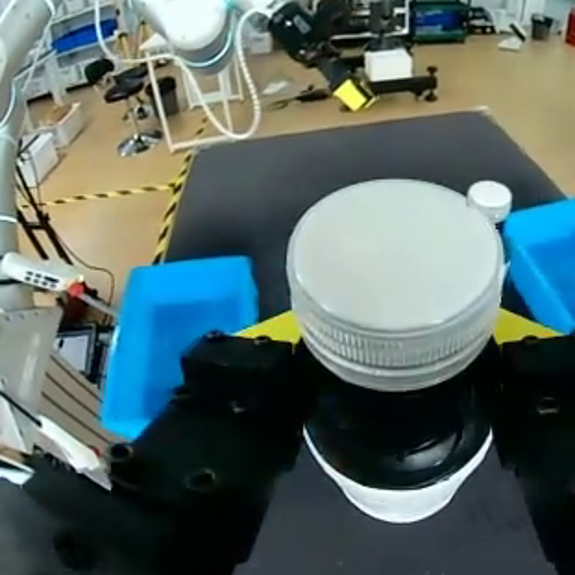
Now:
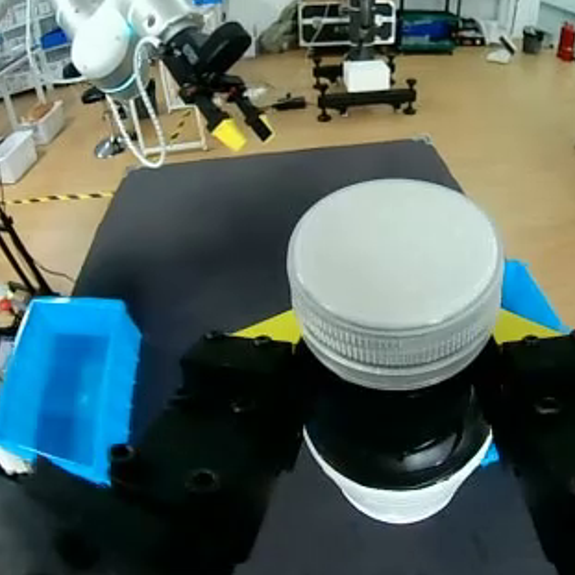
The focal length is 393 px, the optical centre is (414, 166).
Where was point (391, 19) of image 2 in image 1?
[404, 10]
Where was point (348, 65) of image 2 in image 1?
[370, 56]
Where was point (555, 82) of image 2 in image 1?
[565, 66]
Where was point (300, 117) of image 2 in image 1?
[324, 108]
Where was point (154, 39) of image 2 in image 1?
[264, 10]
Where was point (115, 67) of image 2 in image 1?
[211, 40]
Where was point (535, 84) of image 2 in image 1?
[546, 69]
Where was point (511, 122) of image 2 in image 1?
[529, 106]
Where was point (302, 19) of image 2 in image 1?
hidden
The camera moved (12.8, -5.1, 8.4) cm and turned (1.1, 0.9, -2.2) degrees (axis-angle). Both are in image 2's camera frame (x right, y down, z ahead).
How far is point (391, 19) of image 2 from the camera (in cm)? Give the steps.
In image 1: (404, 10)
Lens distortion: too large to triangulate
Depth by eye ≈ 365.9 cm
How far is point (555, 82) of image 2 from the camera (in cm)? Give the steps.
In image 1: (565, 66)
Lens distortion: too large to triangulate
Depth by eye ≈ 354.8 cm
